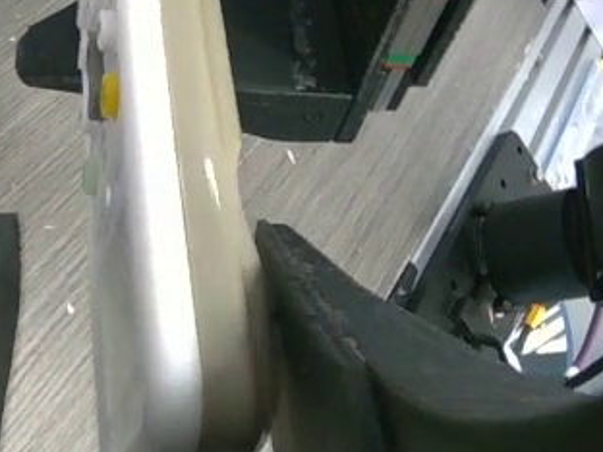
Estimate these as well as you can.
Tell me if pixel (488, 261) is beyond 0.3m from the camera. Yes.
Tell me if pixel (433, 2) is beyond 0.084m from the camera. Yes.
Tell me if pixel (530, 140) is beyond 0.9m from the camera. No.
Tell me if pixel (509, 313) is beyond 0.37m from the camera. Yes.
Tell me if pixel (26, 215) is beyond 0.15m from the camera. Yes.
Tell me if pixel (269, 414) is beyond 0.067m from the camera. Yes.
